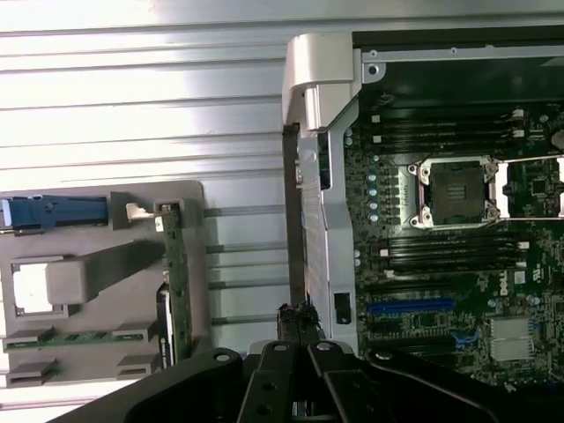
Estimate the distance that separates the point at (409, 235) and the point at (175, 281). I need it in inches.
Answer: 9.4 inches
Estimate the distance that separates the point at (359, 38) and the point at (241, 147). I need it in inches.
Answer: 7.6 inches
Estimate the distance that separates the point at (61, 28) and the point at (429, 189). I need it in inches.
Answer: 16.8 inches
